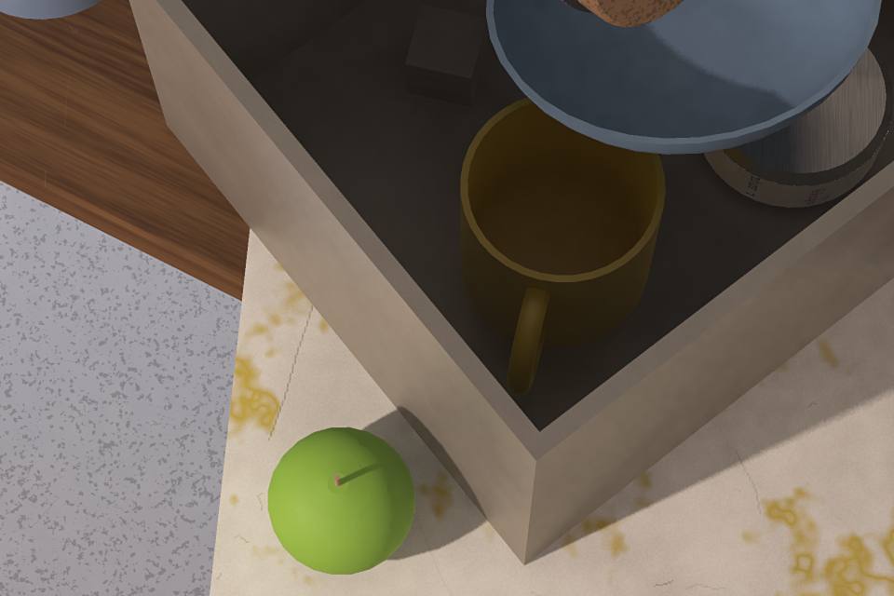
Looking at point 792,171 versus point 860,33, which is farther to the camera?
point 792,171

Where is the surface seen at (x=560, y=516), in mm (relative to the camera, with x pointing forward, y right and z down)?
(941, 46, 89)

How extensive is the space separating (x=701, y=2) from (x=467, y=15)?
0.111 meters

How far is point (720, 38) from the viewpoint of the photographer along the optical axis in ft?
3.158

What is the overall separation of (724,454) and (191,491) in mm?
993

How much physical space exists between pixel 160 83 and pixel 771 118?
26.3cm

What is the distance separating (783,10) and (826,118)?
0.205ft

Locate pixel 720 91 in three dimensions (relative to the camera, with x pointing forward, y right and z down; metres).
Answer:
(0.945, 0.112, -0.085)

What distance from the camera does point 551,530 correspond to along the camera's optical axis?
3.129ft

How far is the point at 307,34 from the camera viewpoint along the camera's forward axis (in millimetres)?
1051

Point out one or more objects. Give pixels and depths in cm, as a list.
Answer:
- mug (554, 228): 102.1 cm

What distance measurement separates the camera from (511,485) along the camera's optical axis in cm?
88.7

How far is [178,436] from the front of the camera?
1.940 meters

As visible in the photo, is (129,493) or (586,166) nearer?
(586,166)

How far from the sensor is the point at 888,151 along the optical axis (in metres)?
1.037

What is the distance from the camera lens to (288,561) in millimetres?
980

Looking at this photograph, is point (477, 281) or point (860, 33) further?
point (477, 281)

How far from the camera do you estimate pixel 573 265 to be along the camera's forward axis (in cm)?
101.5
